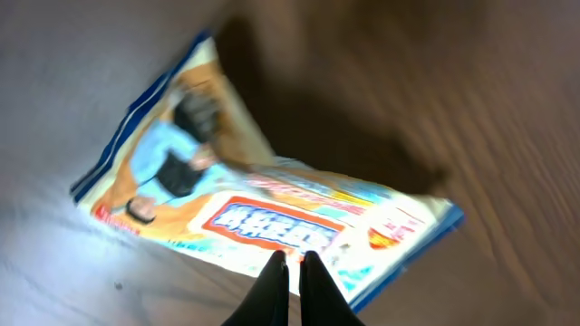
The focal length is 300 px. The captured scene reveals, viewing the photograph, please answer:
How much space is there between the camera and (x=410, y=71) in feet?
0.65

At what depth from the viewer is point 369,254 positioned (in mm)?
199

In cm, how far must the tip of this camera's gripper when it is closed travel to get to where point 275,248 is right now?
8.4

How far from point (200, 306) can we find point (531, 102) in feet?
1.03

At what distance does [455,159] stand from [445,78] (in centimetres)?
6.9

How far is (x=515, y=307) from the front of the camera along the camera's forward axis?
1.109 ft

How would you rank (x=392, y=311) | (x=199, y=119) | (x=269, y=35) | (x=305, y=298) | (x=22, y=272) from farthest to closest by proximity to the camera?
(x=392, y=311), (x=22, y=272), (x=269, y=35), (x=199, y=119), (x=305, y=298)

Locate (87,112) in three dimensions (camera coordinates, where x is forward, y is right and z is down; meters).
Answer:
(0.171, -0.120, -0.030)

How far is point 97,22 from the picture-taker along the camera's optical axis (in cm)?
15.4

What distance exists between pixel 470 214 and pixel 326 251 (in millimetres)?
159

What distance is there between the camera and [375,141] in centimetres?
21.6

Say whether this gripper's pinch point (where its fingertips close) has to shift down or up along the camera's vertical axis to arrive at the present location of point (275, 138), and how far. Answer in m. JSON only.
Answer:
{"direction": "up", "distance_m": 0.051}

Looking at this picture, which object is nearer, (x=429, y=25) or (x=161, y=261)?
(x=429, y=25)

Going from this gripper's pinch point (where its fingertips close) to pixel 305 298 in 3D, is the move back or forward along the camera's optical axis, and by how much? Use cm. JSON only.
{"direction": "back", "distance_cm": 2.3}

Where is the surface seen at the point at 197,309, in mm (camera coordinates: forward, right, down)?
(247, -80, 123)

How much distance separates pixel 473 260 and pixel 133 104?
1.071 ft

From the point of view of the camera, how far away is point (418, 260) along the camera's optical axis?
27.5 cm

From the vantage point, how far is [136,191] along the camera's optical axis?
0.459 ft

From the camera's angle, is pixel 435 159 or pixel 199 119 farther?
pixel 435 159

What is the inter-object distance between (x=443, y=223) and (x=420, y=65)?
4.32 inches

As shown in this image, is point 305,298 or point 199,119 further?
point 199,119

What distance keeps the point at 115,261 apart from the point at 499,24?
31.9 centimetres

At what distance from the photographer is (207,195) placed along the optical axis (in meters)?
0.14

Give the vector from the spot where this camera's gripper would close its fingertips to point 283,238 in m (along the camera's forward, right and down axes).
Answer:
(0.076, -0.004, 0.010)

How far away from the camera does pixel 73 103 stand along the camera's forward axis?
16.8 centimetres

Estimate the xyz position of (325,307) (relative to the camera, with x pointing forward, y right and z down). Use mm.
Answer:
(61, 7, 30)

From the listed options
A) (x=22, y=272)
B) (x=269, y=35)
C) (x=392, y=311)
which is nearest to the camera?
(x=269, y=35)
